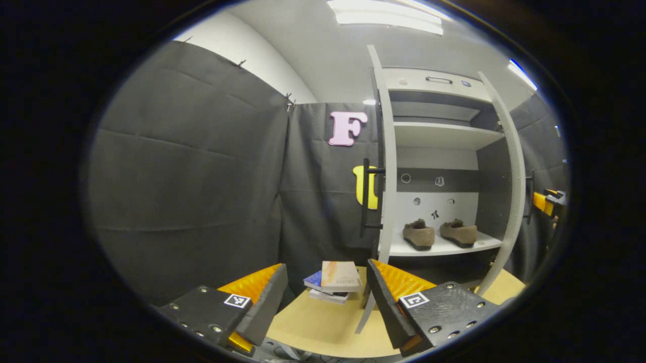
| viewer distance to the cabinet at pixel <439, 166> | 62 cm |
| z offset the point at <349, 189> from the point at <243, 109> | 31 cm |
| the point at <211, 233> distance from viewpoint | 60 cm |
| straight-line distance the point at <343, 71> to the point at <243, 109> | 237 cm |
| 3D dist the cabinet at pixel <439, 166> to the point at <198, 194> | 112 cm |
